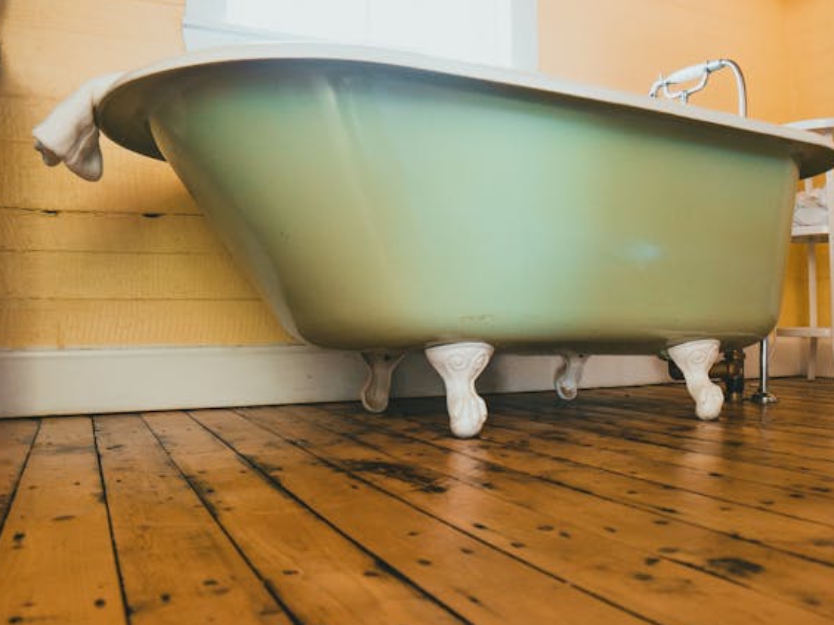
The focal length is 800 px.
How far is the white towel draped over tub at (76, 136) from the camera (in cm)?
164.6
